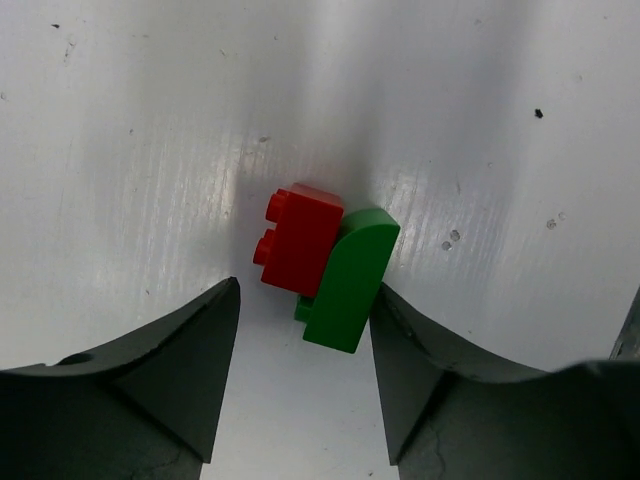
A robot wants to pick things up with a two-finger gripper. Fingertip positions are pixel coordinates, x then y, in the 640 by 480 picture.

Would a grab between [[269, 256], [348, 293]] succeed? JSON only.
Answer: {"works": false, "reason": "too_narrow"}

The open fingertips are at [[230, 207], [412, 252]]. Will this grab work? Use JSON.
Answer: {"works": true}

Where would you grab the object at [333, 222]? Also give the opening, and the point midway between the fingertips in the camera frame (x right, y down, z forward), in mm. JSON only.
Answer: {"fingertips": [[230, 253], [409, 255]], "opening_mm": 69, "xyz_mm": [1, 5, 151]}

